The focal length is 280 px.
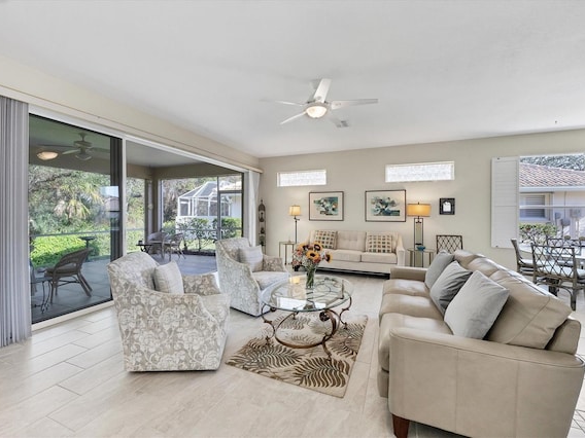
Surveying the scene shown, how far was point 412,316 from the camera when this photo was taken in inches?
94.4

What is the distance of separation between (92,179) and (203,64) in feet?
7.00

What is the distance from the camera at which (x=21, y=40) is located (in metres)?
2.35

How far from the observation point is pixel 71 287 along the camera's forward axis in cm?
340

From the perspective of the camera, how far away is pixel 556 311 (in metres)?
1.49

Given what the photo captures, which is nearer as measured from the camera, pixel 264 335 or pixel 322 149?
pixel 264 335

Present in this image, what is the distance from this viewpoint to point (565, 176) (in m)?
5.26

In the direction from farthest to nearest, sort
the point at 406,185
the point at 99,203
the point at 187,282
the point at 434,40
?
the point at 406,185 > the point at 99,203 > the point at 187,282 > the point at 434,40

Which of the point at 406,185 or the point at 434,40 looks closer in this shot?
the point at 434,40

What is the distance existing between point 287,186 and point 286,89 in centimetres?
389

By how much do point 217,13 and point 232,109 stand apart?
6.26 feet

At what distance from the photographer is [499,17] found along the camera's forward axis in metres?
2.16

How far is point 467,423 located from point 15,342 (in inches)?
148

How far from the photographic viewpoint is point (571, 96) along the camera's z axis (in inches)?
142

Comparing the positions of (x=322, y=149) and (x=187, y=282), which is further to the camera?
(x=322, y=149)

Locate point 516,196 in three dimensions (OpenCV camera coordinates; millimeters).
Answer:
(4126, -411, 5390)

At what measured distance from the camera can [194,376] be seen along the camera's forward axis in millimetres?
2194

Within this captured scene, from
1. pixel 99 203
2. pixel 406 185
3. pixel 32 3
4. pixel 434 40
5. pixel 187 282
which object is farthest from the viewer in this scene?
pixel 406 185

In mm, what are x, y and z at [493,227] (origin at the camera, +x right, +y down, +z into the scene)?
(3815, 164, 5532)

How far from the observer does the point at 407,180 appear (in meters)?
6.09

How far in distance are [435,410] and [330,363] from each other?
3.24 feet

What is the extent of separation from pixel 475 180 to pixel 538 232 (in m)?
1.42

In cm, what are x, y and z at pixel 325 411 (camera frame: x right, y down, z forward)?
(21, 125, 185)
